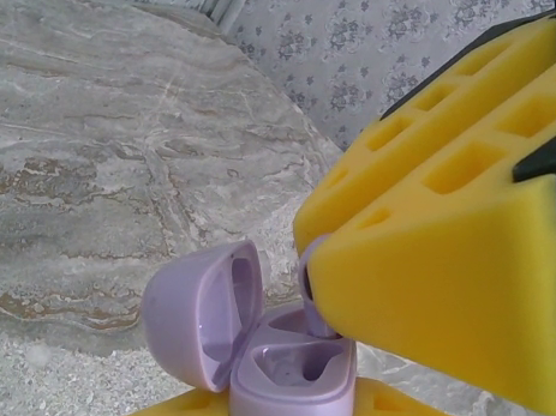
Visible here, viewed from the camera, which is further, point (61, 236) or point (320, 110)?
point (320, 110)

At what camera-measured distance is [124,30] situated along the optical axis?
53.1 centimetres

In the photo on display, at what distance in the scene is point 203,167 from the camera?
0.438 meters

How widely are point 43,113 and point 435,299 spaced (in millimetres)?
374

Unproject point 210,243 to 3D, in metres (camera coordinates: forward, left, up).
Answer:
(0.373, 0.053, -0.029)

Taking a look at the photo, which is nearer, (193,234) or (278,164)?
(193,234)

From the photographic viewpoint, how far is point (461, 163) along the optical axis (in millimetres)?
70

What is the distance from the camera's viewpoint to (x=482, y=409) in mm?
427

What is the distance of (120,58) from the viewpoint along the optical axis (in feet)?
1.594

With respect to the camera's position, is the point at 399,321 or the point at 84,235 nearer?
the point at 399,321

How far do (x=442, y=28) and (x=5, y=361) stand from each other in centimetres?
61.0

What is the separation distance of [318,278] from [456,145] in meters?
0.029

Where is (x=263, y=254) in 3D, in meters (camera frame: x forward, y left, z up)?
(0.400, 0.012, -0.040)

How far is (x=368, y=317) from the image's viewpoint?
72 millimetres

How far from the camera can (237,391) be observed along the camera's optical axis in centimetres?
6.9

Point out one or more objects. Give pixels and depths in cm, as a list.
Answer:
- charging case [294,407]: 6.6 cm

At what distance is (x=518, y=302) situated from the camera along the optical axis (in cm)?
5.5

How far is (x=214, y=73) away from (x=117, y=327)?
38.7 cm
